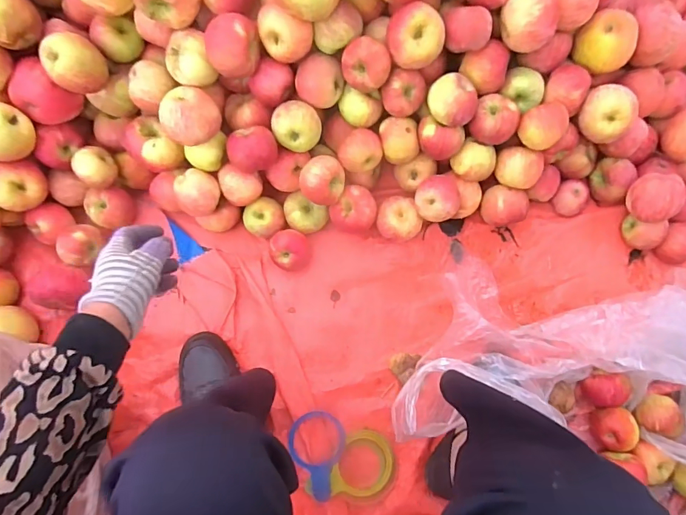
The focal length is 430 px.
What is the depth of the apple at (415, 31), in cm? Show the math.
Opposite edges: (416, 1), (416, 70)
Real size ≈ 9.2 cm
Size in pixels = 70 − 1 = 69 px
Distance from the camera = focal length × real size / size in pixels = 430 × 9.2 / 69 = 57.3 cm
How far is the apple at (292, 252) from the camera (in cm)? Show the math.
Opposite edges: (268, 250), (311, 250)
Real size ≈ 7.0 cm
Size in pixels = 311 − 268 = 43 px
Distance from the camera = focal length × real size / size in pixels = 430 × 7.0 / 43 = 70.0 cm
